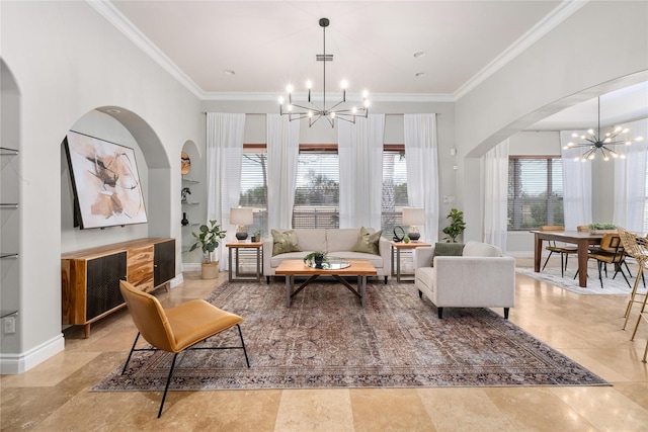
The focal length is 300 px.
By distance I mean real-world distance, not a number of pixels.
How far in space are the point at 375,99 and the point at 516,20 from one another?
2648mm

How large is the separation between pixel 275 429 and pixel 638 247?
155 inches

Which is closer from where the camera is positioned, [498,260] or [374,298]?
[498,260]

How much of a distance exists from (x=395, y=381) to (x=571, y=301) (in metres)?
3.29

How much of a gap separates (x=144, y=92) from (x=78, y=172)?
1.45m

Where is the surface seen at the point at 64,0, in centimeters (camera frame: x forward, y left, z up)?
(272, 234, 194)

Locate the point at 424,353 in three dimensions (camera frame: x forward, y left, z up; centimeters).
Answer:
(259, -86, -118)

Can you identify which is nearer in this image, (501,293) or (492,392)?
(492,392)

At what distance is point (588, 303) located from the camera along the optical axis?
12.9 feet

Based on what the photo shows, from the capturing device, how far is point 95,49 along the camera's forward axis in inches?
124

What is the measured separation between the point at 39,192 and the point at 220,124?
12.3 feet

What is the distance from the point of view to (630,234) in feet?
10.8

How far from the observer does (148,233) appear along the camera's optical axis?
4.69 m

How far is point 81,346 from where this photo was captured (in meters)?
2.77

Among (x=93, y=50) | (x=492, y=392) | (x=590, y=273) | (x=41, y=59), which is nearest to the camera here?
(x=492, y=392)

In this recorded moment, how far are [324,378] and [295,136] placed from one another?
4.63m

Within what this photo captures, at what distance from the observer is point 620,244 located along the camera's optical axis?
15.4ft

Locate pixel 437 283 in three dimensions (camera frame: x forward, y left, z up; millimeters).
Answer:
(3330, -1255, -748)

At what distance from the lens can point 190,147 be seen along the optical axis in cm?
571

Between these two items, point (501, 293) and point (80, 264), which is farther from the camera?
point (501, 293)

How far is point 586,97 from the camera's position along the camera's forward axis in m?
3.39

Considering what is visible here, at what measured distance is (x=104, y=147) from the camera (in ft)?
11.9

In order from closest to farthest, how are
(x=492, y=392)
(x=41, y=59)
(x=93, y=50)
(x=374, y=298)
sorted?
(x=492, y=392) → (x=41, y=59) → (x=93, y=50) → (x=374, y=298)
